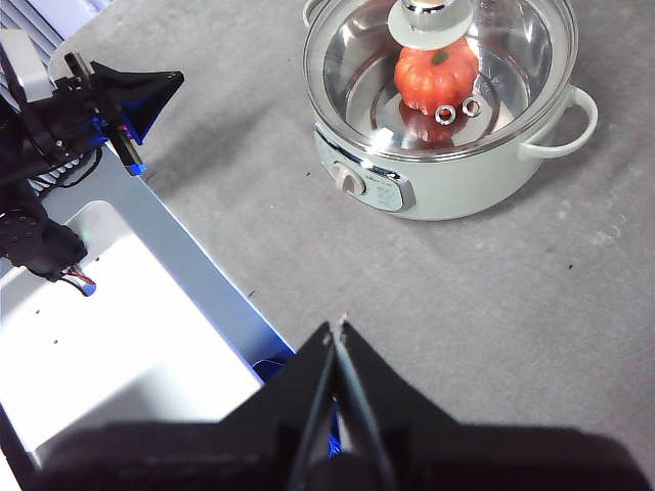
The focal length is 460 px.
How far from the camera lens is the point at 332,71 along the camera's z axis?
47.5 centimetres

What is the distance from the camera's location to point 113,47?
2.345ft

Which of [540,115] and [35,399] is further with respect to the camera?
[35,399]

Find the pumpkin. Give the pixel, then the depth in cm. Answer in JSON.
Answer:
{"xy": [435, 76], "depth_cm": 45.0}

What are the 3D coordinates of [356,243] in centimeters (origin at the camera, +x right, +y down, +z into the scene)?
(2.3, 0.0, 51.1)

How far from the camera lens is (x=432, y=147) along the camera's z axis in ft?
1.671

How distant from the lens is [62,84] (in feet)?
1.394

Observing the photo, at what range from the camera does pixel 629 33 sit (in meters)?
0.537

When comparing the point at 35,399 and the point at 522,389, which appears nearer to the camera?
the point at 522,389

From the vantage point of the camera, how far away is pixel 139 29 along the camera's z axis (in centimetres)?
71.9

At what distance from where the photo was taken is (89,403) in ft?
1.643

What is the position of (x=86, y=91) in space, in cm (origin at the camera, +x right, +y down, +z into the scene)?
(-23.2, -14.2, 43.1)

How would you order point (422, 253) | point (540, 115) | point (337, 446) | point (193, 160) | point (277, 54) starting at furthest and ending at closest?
point (277, 54) > point (193, 160) > point (422, 253) > point (540, 115) > point (337, 446)

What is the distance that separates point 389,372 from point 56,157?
0.449 meters

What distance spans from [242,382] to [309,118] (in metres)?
0.330

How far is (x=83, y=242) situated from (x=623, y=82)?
66.2 cm

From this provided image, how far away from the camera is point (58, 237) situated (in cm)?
53.2

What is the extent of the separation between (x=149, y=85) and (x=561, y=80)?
1.244 feet
